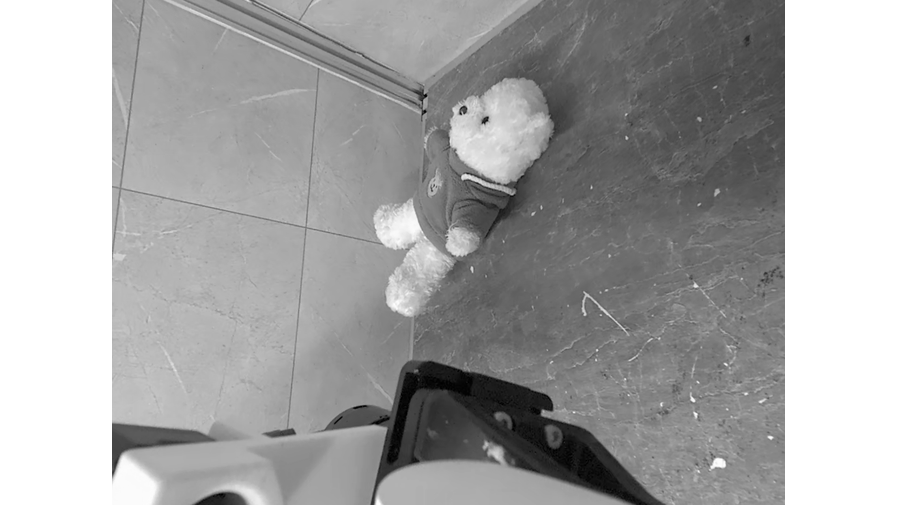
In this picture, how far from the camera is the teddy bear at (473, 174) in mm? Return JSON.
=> {"estimate_mm": 547}
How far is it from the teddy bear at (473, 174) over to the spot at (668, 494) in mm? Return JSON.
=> {"estimate_mm": 378}
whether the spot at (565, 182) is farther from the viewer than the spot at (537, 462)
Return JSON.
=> {"estimate": true}
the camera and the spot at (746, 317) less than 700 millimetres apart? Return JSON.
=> {"estimate": true}
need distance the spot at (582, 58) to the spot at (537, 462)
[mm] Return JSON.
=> {"estimate_mm": 531}
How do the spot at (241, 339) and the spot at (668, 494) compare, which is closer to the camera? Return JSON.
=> {"estimate": "spot at (668, 494)"}
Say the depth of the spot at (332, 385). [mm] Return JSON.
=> {"estimate_mm": 735}
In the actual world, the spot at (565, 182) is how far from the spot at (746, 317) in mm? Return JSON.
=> {"estimate_mm": 244}
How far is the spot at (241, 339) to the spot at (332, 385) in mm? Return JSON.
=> {"estimate_mm": 165}
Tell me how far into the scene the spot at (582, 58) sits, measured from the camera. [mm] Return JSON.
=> {"estimate_mm": 543}
